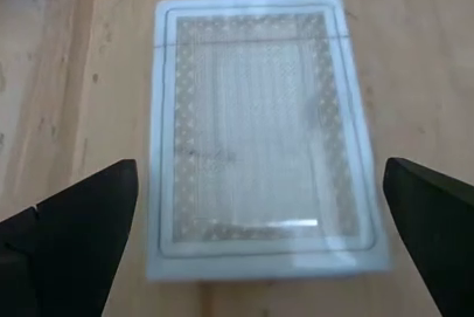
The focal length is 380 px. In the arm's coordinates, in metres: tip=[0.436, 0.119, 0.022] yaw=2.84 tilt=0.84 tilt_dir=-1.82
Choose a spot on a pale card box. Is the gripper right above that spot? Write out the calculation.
Pale card box: pixel (256, 135)
Going straight down, the gripper lands at: (260, 172)
Error right in the image ≈ 0.000 m
Error up in the image ≈ 0.010 m
Image right, in the arm's axes = (cos(yaw), sin(yaw)) = (cos(2.84), sin(2.84)) = (-0.955, 0.297)
Image up, in the arm's axes = (-sin(yaw), cos(yaw)) = (-0.297, -0.955)
Move = error right × image right + error up × image up = 0.000 × (-0.955, 0.297) + 0.010 × (-0.297, -0.955) = (-0.003, -0.010) m
Goal = tip + move = (0.436, 0.119) + (-0.003, -0.010) = (0.433, 0.109) m
Length of the move = √((-0.003)² + (-0.010)²) = 0.010 m
Lined up (within 0.02 m)? 0.010 < 0.02, so yes
